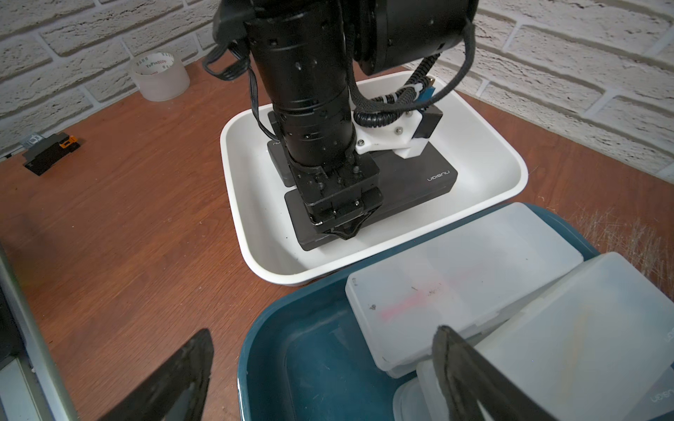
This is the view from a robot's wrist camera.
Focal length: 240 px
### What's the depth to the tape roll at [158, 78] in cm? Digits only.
44.6

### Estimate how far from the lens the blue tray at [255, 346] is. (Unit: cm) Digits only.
20.5

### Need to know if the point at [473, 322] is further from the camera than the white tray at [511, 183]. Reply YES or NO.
NO

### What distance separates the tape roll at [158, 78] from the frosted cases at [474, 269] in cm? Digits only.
57.6

